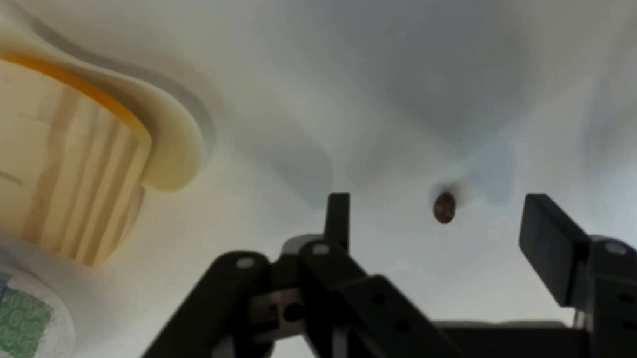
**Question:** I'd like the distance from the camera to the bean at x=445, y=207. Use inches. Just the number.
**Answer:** 6.8

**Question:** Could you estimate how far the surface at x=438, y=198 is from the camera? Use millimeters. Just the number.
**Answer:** 174

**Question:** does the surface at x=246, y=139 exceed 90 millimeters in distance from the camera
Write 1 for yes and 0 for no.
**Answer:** 1

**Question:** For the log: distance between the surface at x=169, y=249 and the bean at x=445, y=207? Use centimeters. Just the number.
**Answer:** 10.7

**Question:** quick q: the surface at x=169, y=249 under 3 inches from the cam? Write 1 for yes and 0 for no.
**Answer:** 0

